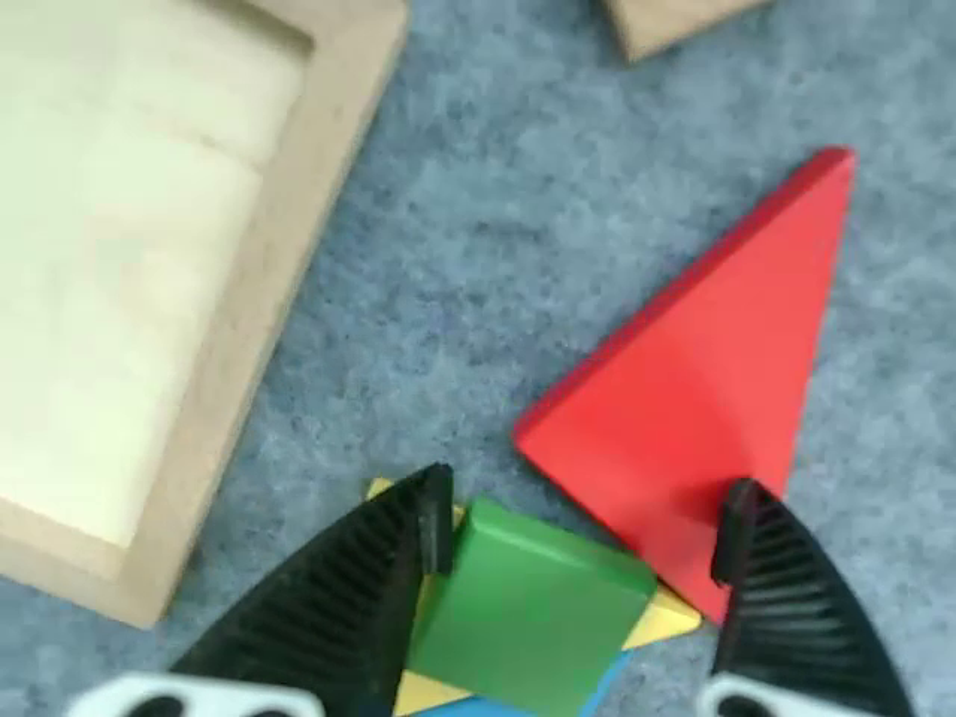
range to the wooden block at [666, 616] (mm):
125
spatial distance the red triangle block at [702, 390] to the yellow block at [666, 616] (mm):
46
